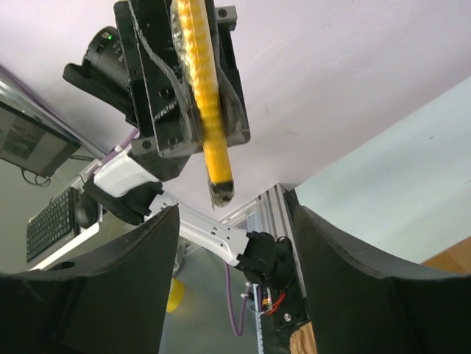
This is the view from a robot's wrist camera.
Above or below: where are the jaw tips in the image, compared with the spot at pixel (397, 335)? Above
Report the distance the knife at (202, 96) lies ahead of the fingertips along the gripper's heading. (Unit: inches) About 0.7 in
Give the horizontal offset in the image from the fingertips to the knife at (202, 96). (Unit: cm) 1.3 cm left
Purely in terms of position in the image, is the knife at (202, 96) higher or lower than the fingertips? Higher
